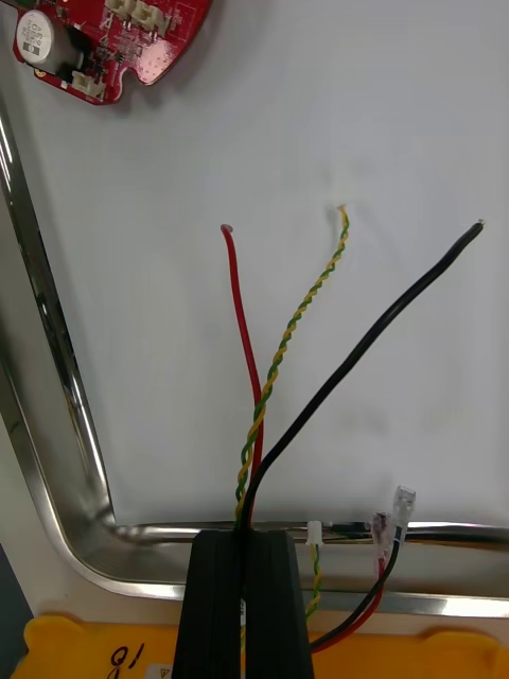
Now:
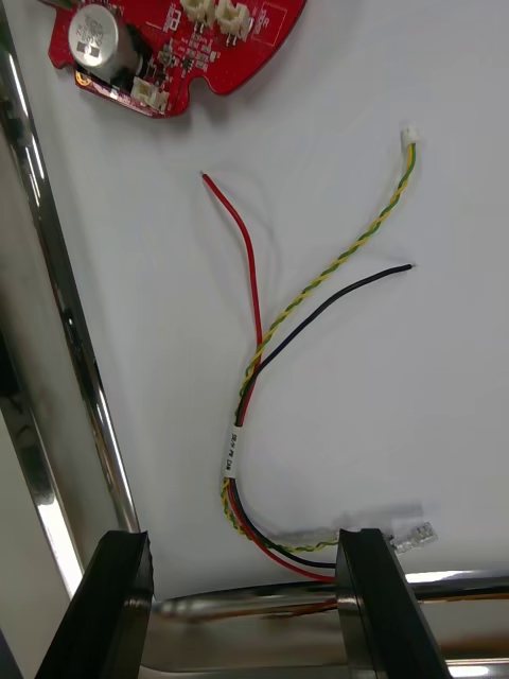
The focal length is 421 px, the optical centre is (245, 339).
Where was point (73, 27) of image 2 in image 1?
[20, 28]
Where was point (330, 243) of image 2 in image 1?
[253, 215]
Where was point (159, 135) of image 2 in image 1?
[106, 119]
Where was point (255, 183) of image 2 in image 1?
[187, 161]
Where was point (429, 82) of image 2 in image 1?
[336, 68]
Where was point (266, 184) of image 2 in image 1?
[197, 162]
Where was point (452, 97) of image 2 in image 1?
[357, 81]
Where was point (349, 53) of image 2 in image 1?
[263, 43]
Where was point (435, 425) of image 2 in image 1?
[354, 384]
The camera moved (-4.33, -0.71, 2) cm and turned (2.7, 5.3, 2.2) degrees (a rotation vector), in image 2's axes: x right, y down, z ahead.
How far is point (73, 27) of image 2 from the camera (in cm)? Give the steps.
Same point in image 1: (20, 28)
Lens distortion: too large to triangulate
Estimated depth ≈ 11.3 cm
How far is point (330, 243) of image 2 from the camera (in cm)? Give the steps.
Same point in image 1: (253, 215)
Lens distortion: small
With the camera's turn undone = (253, 215) rotated by (-2.7, -5.3, -2.2) degrees = (210, 236)
Shift in x = 210 - 330 = -120 px
Pixels from centre = 210 - 245 = -35 px
Depth = (focal length * move right - pixels from centre * move ahead) / shift = (421 * (-4.33) - (-35) * 2) / (-120) = (-1822.93 - (-70)) / (-120) = -1752.93 / (-120) = 14.6 cm
